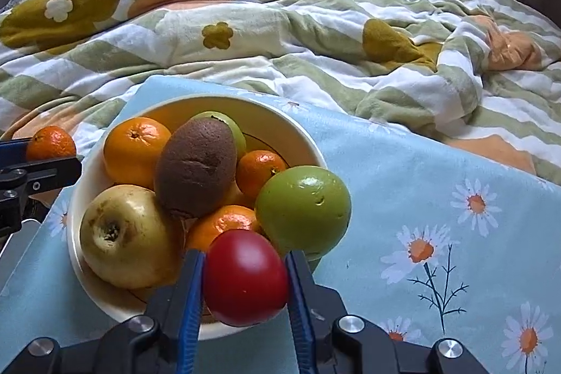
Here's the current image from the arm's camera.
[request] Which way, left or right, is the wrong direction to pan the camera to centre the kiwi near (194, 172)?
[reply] Right
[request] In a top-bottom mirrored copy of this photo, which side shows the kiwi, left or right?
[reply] Left
